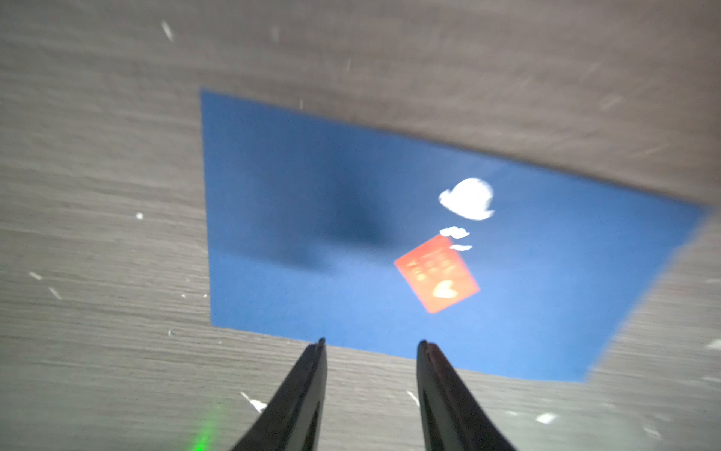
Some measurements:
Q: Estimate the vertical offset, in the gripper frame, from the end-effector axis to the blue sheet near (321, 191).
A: It's 0.049 m up in the gripper's frame.
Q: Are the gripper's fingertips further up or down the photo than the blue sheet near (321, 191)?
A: In the photo, the gripper's fingertips appear further down.
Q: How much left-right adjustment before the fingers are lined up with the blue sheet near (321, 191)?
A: Looks like 0.019 m left.
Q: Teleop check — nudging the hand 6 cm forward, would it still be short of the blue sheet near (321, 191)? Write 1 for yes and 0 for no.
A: 0
